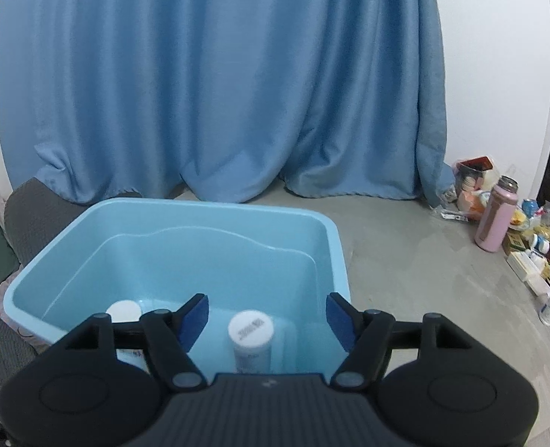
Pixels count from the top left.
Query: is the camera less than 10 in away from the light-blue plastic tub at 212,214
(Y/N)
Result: N.
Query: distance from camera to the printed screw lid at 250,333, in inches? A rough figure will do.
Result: Roughly 11 in.
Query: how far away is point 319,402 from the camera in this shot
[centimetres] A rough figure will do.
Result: Roughly 5 cm.
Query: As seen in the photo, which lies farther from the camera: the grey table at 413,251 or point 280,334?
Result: The grey table at 413,251.
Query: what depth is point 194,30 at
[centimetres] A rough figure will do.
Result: Roughly 61 cm.
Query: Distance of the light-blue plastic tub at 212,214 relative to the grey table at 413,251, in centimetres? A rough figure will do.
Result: Roughly 45 cm.
